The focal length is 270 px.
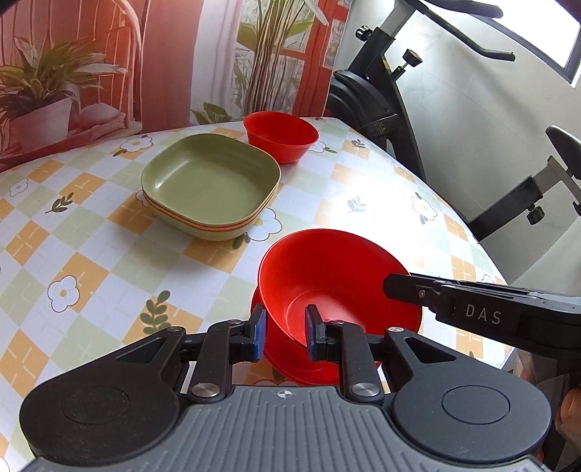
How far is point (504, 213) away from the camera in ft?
1.747

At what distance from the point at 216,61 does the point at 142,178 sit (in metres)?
0.389

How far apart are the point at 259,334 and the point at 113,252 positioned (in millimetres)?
221

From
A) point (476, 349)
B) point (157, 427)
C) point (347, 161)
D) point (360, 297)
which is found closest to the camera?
point (157, 427)

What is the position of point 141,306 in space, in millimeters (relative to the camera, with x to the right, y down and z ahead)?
(-132, 57, 222)

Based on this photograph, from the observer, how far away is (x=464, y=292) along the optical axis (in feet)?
0.395

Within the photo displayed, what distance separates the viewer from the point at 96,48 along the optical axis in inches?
11.56

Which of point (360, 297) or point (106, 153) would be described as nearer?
point (360, 297)

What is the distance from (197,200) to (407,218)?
12.30 inches

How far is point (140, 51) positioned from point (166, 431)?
1.863ft

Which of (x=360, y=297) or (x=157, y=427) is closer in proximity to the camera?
(x=157, y=427)

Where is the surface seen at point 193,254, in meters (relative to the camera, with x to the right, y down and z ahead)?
(-0.095, 0.010, 0.272)

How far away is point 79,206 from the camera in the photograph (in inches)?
10.71

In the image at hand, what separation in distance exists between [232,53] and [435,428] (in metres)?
0.651

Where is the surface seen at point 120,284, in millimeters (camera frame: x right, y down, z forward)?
(-160, 39, 229)

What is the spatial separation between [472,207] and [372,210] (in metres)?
0.725

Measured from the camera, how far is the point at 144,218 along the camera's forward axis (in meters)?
0.286

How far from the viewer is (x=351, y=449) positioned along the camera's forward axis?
0.131ft

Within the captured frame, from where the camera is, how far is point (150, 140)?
0.391m

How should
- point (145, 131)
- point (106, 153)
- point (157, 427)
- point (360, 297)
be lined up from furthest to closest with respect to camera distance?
1. point (145, 131)
2. point (106, 153)
3. point (360, 297)
4. point (157, 427)

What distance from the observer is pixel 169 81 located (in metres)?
0.453

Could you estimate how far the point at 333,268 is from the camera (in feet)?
0.678

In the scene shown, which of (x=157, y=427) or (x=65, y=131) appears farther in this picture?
(x=65, y=131)
